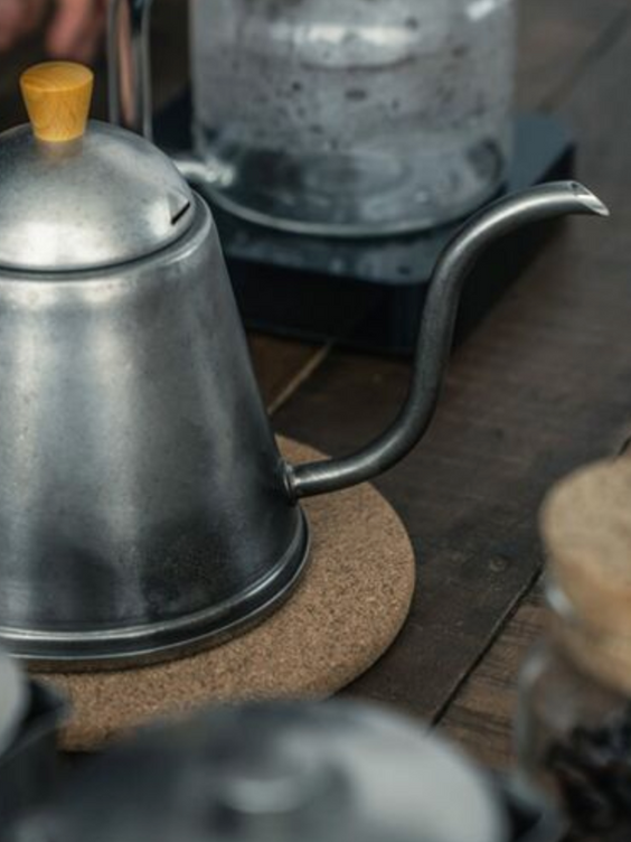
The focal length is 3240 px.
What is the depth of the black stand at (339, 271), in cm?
122.7
